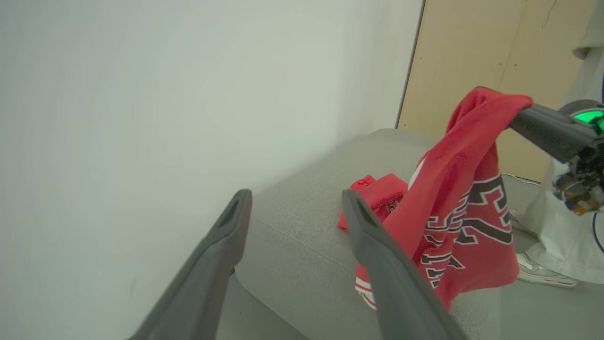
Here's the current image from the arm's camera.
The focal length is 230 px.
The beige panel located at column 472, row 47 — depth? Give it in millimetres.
1520 millimetres
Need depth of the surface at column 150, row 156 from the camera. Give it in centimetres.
44.1 centimetres
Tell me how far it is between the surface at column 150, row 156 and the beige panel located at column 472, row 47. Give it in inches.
77.0 inches
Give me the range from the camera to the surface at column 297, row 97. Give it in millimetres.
748 millimetres
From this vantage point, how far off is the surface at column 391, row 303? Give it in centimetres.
6.5 centimetres
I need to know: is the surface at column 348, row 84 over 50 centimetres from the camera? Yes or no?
Yes
